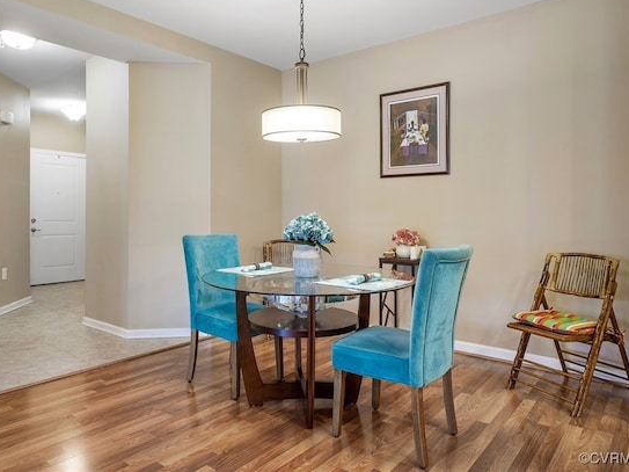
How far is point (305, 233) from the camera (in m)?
2.449
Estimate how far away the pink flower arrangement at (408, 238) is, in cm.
357.6
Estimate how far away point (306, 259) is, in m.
2.568
